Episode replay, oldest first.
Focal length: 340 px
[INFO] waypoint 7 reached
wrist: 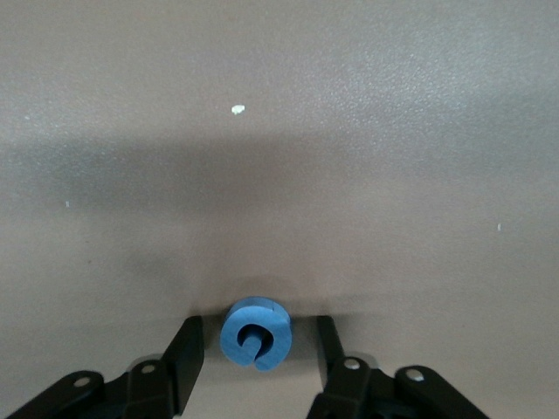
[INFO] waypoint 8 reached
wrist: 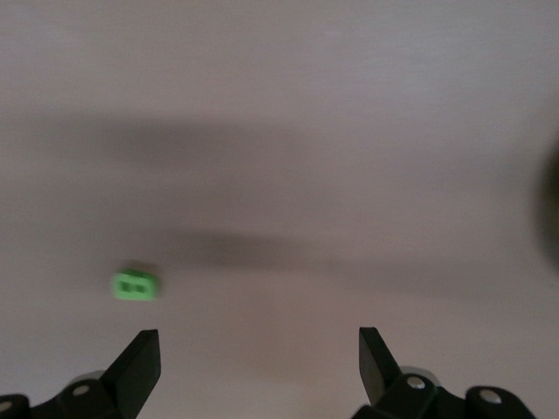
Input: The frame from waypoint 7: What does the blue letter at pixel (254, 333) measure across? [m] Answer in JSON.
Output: {"answer_m": 0.030}
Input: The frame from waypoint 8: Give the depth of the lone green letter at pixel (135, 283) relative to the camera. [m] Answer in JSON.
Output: {"answer_m": 0.277}
